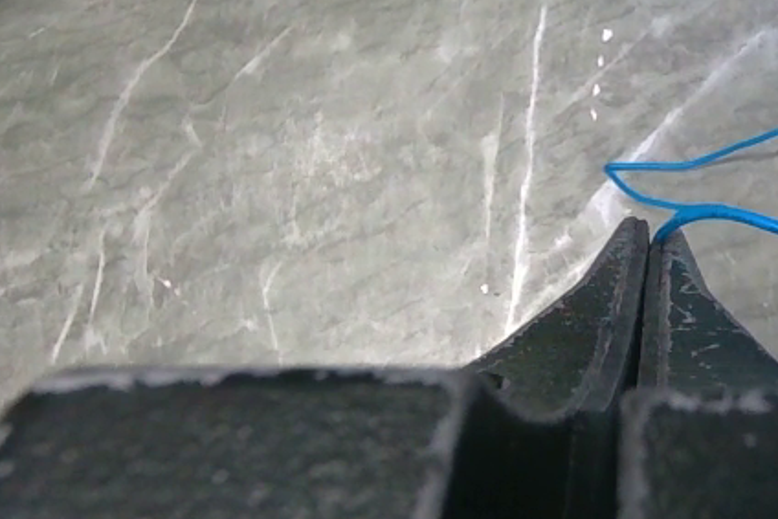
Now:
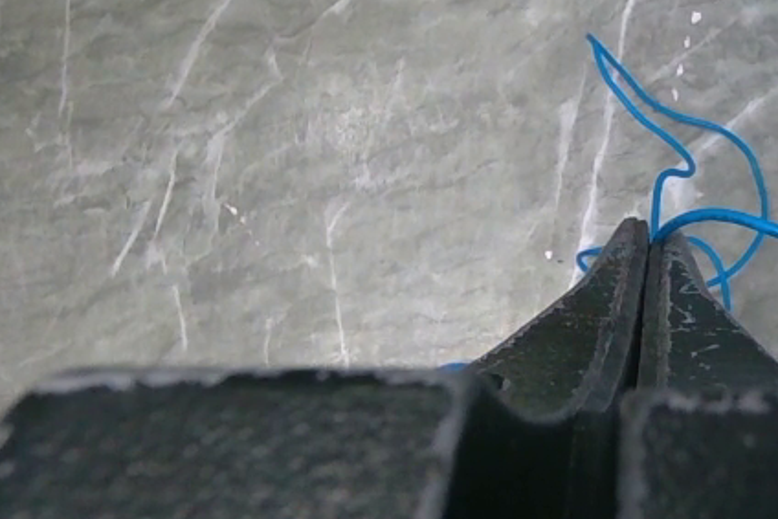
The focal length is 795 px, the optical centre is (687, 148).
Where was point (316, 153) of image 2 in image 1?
[244, 216]
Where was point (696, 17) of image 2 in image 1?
[607, 34]
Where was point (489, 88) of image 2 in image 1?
[409, 131]
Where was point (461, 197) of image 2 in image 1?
[392, 242]
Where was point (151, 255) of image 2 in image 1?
[89, 338]
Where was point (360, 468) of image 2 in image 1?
on the gripper
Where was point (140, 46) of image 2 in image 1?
[55, 131]
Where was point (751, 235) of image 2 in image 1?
hidden
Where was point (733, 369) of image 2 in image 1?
on the gripper
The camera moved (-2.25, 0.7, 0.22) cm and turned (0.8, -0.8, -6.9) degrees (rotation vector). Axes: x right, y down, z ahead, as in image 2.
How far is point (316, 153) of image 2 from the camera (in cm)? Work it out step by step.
Same point in image 1: (244, 216)
Lens distortion: small
With the camera's turn undone = (244, 216) rotated by (-0.8, 0.8, 6.9) degrees = (252, 174)
Disparity in x = 252 - 316 = -64 px
Pixels from centre = 252 - 687 = -435 px
Depth = (focal length × move right - pixels from centre × move ahead) / disparity = (795 × (-2.25) - (-435) × 0.22) / (-64) = (-1788.75 - (-95.7)) / (-64) = -1693.05 / (-64) = 26.5 cm
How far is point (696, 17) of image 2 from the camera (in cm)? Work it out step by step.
Same point in image 1: (607, 34)
Lens distortion: small
With the camera's turn undone = (607, 34) rotated by (-0.8, 0.8, 6.9) degrees = (632, 37)
Disparity in x = 632 - 696 = -64 px
Pixels from centre = 632 - 687 = -55 px
Depth = (focal length × move right - pixels from centre × move ahead) / disparity = (795 × (-2.25) - (-55) × 0.22) / (-64) = (-1788.75 - (-12.1)) / (-64) = -1776.65 / (-64) = 27.8 cm
